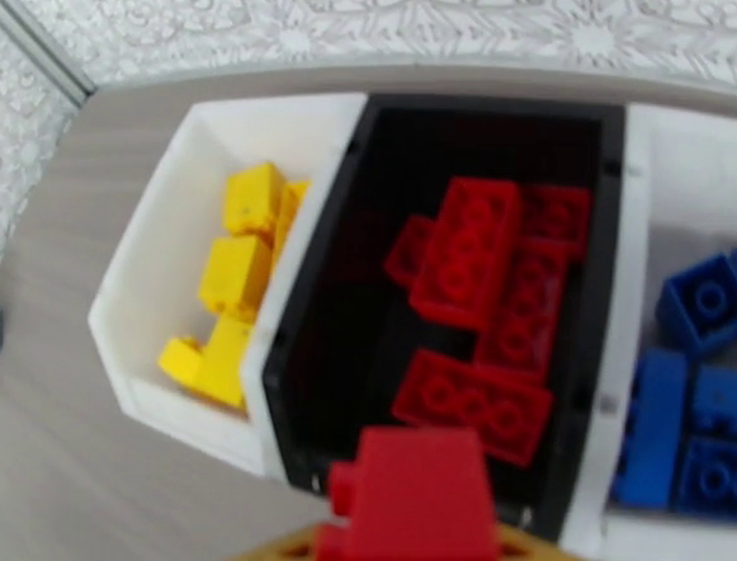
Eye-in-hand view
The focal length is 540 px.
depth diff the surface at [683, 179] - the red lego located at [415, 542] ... 0.143 metres
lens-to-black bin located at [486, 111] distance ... 0.215 metres
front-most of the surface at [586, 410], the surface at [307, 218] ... the surface at [586, 410]
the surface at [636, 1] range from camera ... 0.263 metres
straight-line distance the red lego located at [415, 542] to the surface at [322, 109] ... 0.227 metres
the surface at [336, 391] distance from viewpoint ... 0.234 metres
